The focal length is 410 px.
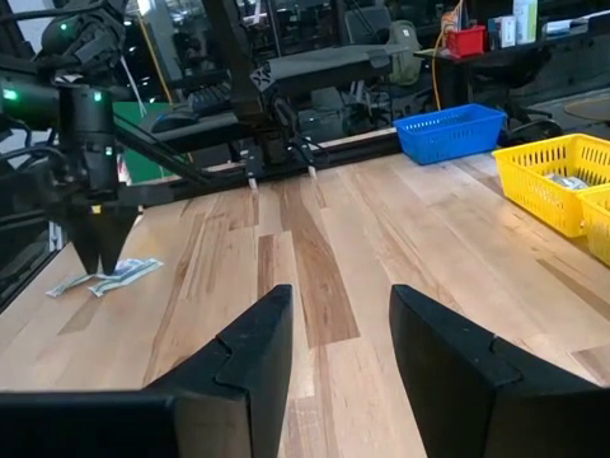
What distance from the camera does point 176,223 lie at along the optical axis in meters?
0.651

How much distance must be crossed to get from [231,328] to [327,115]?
2.827m

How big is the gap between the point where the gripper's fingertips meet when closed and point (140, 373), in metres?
0.303

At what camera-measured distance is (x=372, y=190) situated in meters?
0.614

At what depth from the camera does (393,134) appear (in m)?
0.784

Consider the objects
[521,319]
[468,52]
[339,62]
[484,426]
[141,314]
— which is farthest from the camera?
[468,52]

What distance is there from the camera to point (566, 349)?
28.3 cm

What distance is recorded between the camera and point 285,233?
54.2 cm

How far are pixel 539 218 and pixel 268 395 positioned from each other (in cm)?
46.1

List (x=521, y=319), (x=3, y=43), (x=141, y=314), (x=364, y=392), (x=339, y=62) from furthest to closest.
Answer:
(x=339, y=62)
(x=3, y=43)
(x=141, y=314)
(x=521, y=319)
(x=364, y=392)

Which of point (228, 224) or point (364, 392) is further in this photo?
point (228, 224)

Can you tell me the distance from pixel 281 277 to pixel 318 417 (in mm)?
189

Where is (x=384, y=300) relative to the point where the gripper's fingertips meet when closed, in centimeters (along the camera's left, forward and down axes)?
(-6.0, 26.5, 4.6)

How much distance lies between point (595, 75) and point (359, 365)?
17.818 feet

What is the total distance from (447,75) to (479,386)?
3.013 m

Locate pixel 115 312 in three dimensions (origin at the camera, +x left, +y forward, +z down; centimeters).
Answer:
(20.6, 44.7, 9.0)

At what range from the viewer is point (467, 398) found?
0.065 metres

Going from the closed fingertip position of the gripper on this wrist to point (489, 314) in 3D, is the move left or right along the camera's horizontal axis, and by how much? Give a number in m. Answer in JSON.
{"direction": "right", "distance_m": 0.137}

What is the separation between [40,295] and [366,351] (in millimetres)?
428

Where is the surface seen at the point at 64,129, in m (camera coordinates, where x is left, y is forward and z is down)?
(0.249, 0.427, -0.103)

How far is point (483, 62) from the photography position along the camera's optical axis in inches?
98.87

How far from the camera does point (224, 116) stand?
102.3cm

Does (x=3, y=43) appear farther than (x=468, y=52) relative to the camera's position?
No

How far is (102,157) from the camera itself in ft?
1.439

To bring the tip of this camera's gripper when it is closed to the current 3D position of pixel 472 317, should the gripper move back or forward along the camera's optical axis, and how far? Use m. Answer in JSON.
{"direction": "forward", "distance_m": 0.222}

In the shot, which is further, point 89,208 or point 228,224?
point 228,224

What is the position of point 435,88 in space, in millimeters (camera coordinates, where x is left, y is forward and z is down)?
(-911, 2867, -983)
